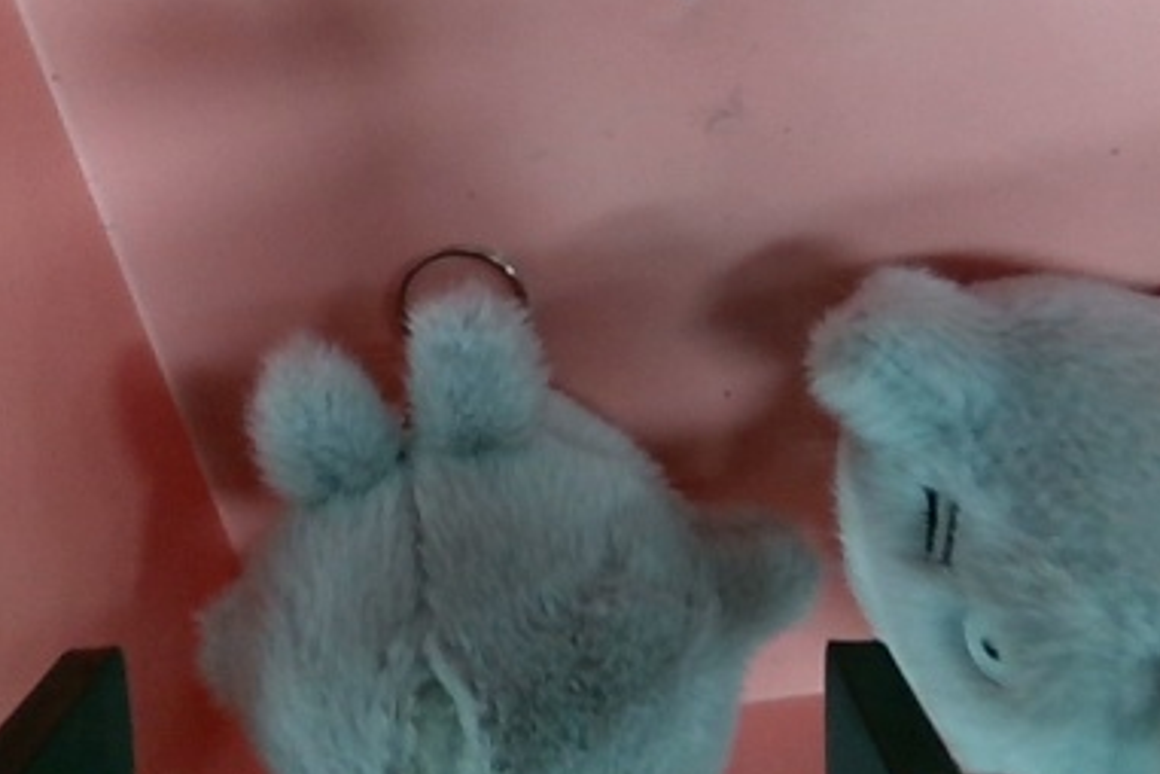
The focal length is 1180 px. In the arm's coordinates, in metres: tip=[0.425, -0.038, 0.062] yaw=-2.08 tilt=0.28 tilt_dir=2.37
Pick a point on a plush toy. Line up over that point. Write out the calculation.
Plush toy: at (482, 644)
Spot straight below the gripper: (482, 637)
Error right in the picture ≈ 0.000 m
Error up in the picture ≈ -0.001 m
Picture right, in the arm's axes = (cos(yaw), sin(yaw)) = (cos(-2.08), sin(-2.08)) = (-0.487, -0.873)
Picture up, in the arm's axes = (-sin(yaw), cos(yaw)) = (0.873, -0.487)
Move = error right × picture right + error up × picture up = 0.000 × (-0.487, -0.873) + (-0.001) × (0.873, -0.487) = (-0.001, 0.000) m
New position = tip + move = (0.425, -0.038) + (-0.001, 0.000) = (0.424, -0.038) m
Length of the move = √((-0.001)² + 0.000²) = 0.001 m
Lined up before the move (within 0.02 m)? 0.001 < 0.02, so yes
